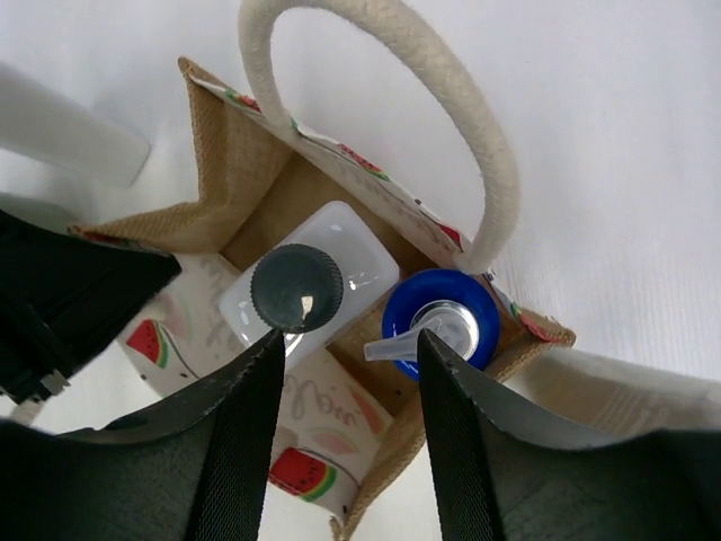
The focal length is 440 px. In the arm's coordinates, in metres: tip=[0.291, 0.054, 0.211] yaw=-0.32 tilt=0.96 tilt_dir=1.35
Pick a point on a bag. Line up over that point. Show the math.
Bag: pixel (268, 171)
Where the gripper would land: (388, 320)
Offset right in the picture ≈ -0.080 m
Offset up in the picture ≈ 0.103 m
Picture right, in the arm's axes = (cos(yaw), sin(yaw)) = (cos(-0.32), sin(-0.32)) = (0.949, -0.315)
Picture up, in the arm's axes = (-sin(yaw), cos(yaw)) = (0.315, 0.949)
Move = offset right × picture right + offset up × picture up = -0.080 × (0.949, -0.315) + 0.103 × (0.315, 0.949) = (-0.043, 0.123) m
Target = tip + move = (0.291, 0.054) + (-0.043, 0.123) = (0.248, 0.177) m
Distance to move = √((-0.043)² + 0.123²) = 0.130 m
Lined up already (within 0.02 m)? 0.130 ≥ 0.02, so no
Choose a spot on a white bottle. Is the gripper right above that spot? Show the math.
White bottle: pixel (331, 269)
Where the gripper would land: (388, 320)
Offset right in the picture ≈ -0.010 m
Offset up in the picture ≈ 0.024 m
Picture right, in the arm's axes = (cos(yaw), sin(yaw)) = (cos(-0.32), sin(-0.32)) = (0.949, -0.315)
Picture up, in the arm's axes = (-sin(yaw), cos(yaw)) = (0.315, 0.949)
Move = offset right × picture right + offset up × picture up = -0.010 × (0.949, -0.315) + 0.024 × (0.315, 0.949) = (-0.002, 0.026) m
Target = tip + move = (0.291, 0.054) + (-0.002, 0.026) = (0.289, 0.080) m
Distance to move = √((-0.002)² + 0.026²) = 0.026 m
Lined up (within 0.02 m)? 0.026 ≥ 0.02, so no
